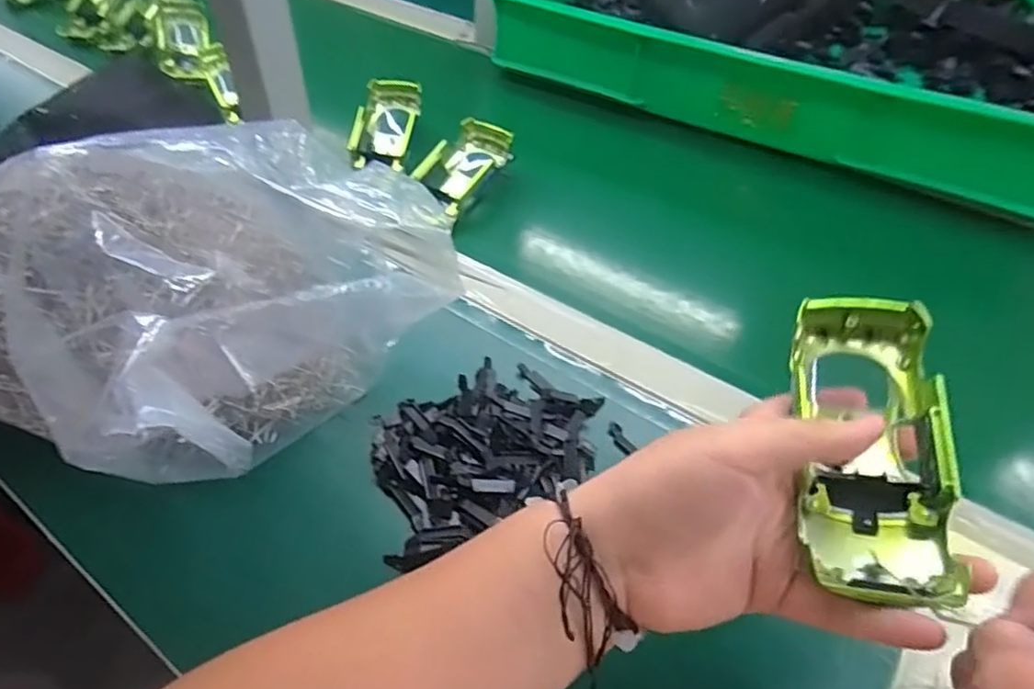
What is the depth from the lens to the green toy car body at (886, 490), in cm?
26.8
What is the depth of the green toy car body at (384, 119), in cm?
60.8
